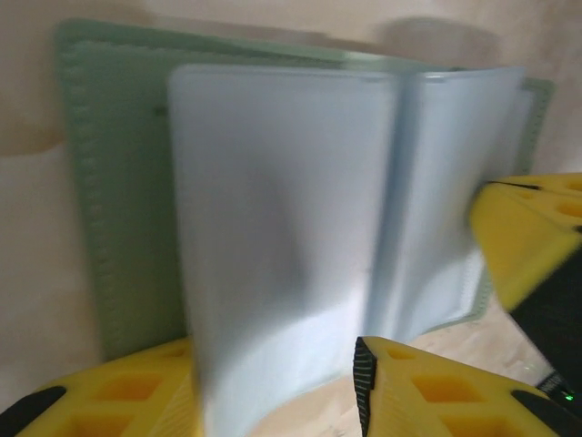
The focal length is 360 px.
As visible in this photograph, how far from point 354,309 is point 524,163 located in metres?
0.103

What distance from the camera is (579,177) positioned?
0.403 feet

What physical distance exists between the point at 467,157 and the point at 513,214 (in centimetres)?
2.3

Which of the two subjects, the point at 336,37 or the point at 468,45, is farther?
the point at 468,45

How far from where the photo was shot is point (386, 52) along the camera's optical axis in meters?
0.094

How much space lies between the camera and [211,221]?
0.077 meters

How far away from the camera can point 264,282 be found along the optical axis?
0.090 m

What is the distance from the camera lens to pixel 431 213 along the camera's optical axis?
4.67 inches

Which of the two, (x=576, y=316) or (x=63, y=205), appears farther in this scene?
(x=576, y=316)

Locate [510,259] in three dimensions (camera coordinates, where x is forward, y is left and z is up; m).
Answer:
(0.110, -0.070, -0.012)

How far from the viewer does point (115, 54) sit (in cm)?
6.3

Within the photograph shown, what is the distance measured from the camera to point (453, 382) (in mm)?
70

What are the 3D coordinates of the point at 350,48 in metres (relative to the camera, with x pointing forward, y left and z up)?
(0.088, -0.016, 0.043)

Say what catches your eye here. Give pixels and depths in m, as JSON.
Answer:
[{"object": "matt sage-green cover", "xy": [100, 200], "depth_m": 0.069}]

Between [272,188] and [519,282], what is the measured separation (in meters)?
0.082

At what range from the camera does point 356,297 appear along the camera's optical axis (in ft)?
0.371

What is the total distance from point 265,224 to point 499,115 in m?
0.096
